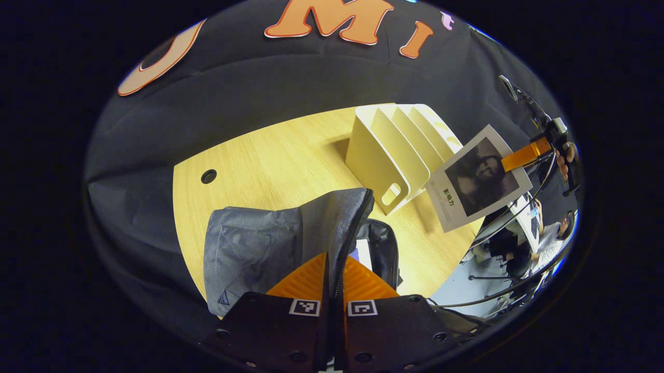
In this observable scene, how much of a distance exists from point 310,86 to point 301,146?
23.8cm

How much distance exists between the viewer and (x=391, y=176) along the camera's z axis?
1.068ft

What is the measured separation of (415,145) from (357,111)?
7.57 inches

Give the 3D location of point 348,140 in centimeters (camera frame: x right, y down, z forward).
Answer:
(5.9, -19.4, 54.0)

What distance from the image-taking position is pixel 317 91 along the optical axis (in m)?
0.48

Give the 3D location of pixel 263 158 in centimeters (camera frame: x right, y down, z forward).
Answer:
(-20.1, -10.7, 45.1)

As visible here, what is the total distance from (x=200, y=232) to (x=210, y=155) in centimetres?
29.2

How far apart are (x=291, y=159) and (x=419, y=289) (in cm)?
53.3

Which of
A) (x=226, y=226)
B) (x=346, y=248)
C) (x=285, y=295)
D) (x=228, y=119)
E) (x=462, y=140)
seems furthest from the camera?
(x=462, y=140)

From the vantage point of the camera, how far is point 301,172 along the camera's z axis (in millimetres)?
442

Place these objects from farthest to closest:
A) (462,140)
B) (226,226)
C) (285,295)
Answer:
(462,140)
(226,226)
(285,295)

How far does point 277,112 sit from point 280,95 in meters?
0.08

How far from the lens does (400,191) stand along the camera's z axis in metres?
0.32

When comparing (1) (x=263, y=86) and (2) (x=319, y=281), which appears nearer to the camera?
(2) (x=319, y=281)

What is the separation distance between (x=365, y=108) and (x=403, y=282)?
0.48 meters

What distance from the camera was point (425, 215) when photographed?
1.382ft

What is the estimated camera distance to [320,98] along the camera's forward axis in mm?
523

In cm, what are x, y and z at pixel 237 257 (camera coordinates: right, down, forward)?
(-19.2, 15.5, 27.3)

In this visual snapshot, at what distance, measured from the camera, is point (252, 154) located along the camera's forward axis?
1.491 ft

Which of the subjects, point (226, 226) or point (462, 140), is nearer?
point (226, 226)

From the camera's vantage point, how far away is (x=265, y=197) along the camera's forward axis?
38.7 centimetres

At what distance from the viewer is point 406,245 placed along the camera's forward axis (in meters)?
0.37

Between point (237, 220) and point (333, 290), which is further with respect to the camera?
point (237, 220)
